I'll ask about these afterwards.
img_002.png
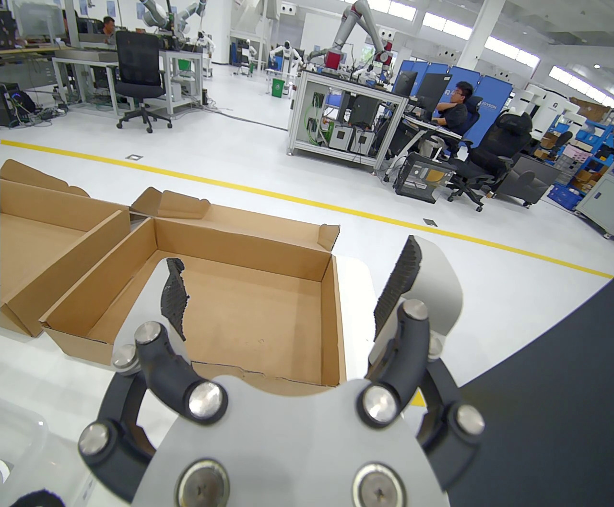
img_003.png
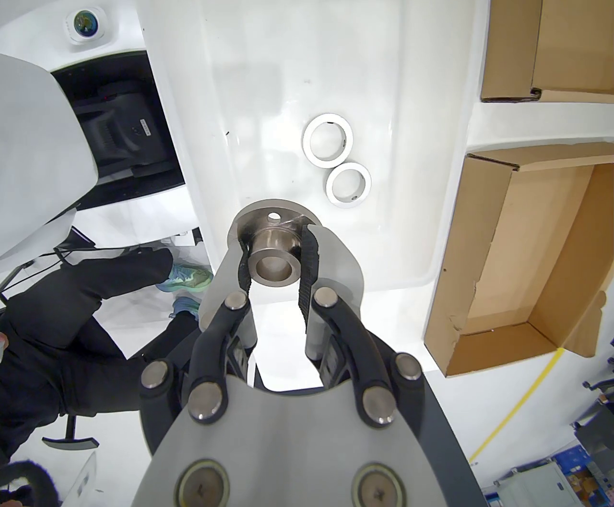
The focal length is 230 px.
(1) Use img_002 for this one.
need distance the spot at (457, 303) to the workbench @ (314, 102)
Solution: about 2.85 m
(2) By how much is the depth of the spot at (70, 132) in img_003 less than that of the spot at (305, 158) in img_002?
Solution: 2.47 m
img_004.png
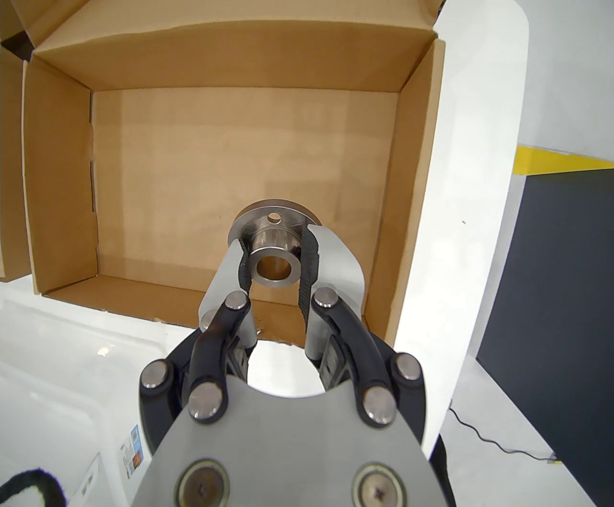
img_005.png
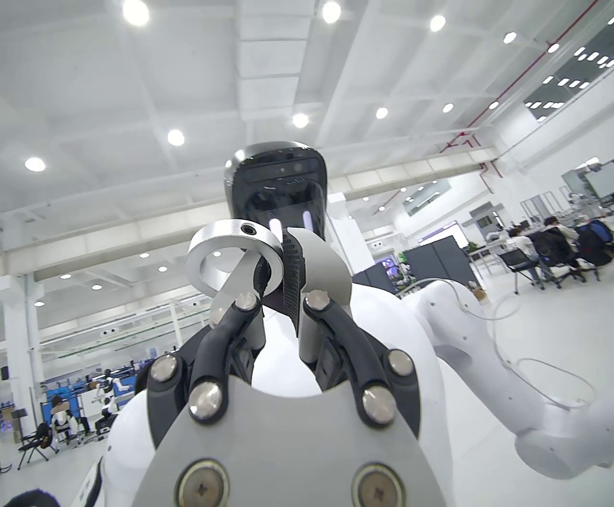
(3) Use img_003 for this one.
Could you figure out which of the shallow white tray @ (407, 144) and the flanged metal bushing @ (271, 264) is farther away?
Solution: the shallow white tray
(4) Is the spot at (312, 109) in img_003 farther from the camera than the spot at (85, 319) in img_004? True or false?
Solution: false
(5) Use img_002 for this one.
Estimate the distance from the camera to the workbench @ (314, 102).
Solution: about 2.46 m
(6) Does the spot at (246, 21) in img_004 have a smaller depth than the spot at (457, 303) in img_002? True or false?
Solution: false
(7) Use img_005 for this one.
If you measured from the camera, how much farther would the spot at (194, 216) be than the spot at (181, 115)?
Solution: about 1.28 m
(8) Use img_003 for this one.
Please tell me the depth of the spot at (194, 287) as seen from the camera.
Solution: about 1.09 m
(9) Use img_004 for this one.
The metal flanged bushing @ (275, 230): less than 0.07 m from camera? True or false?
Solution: false
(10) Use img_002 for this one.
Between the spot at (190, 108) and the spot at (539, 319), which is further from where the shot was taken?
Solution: the spot at (190, 108)
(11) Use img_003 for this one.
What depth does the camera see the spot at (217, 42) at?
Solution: about 0.19 m
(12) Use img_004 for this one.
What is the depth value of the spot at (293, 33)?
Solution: about 0.14 m
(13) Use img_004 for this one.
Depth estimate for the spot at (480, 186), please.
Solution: about 0.19 m
